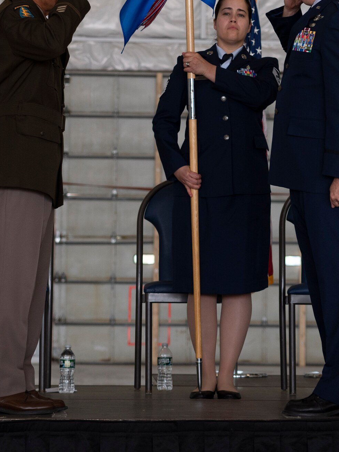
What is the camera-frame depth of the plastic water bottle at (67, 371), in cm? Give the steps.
Edge pixels: (67, 345), (67, 393)
True size across the view ≈ 21.7 cm
Apparent size = 393 − 345 = 48 px
Focal length ≈ 1500 px
Depth = focal length × true size ÷ apparent size = 1500 × 21.7 ÷ 48 = 678.1 cm
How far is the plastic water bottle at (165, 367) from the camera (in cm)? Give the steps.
Edge pixels: (163, 343), (164, 390)
True size across the view ≈ 22.4 cm
Apparent size = √((164 − 163)² + (390 − 343)²) = 47 px
Depth = focal length × true size ÷ apparent size = 1500 × 22.4 ÷ 47 = 714.9 cm
